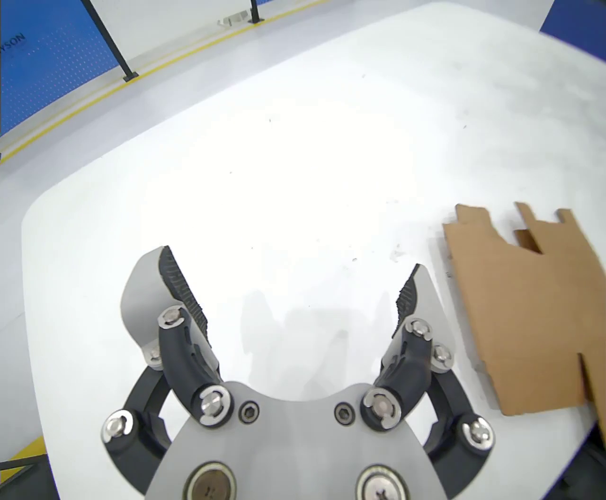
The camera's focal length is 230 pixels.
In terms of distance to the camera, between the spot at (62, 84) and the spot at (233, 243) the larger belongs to the spot at (62, 84).
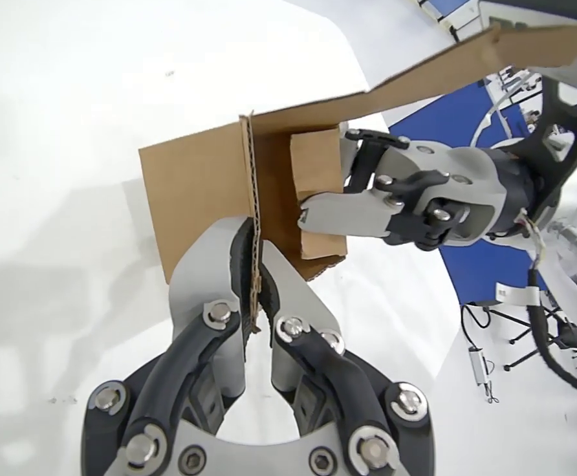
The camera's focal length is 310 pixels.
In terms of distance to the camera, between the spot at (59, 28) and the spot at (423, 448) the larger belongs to the spot at (59, 28).
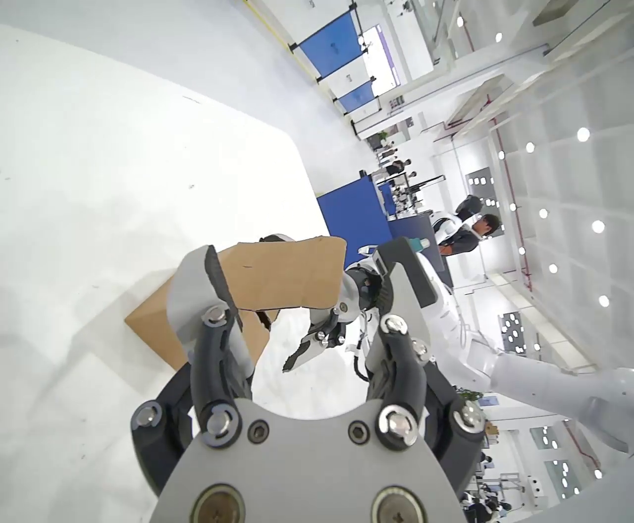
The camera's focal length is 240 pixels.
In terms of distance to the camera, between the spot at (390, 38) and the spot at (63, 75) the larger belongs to the spot at (390, 38).
